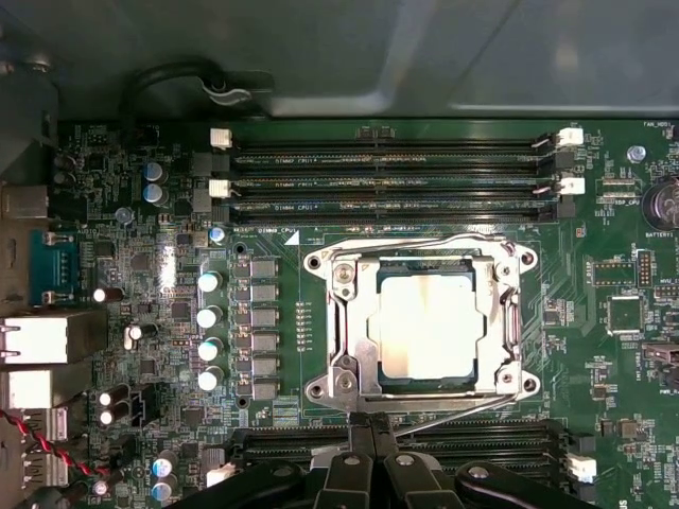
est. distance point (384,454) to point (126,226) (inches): 6
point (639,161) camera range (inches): 7
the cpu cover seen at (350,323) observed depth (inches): 7
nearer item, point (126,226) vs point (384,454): point (384,454)
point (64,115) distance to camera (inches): 7
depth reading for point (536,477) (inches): 7
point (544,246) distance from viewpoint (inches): 7
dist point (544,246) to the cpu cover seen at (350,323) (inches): 4
